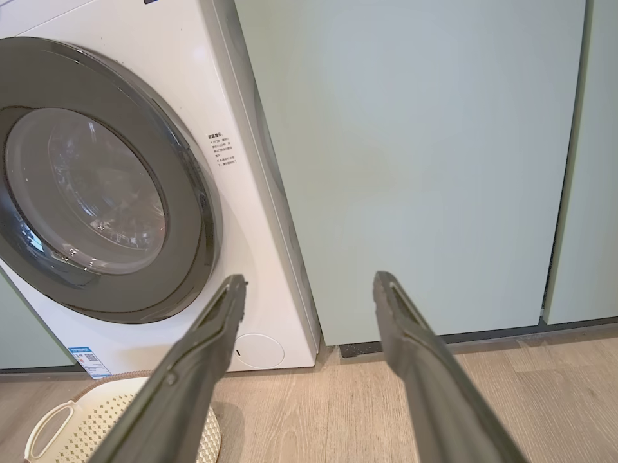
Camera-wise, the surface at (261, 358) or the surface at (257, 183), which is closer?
surface at (257, 183)

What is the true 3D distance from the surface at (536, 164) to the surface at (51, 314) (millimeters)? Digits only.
986

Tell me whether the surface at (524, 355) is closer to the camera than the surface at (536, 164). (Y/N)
N

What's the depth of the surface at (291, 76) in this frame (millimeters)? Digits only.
415

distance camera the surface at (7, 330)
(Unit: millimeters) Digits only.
751

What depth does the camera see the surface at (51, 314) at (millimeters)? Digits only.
689

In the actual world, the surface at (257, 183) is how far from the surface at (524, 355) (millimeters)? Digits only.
637

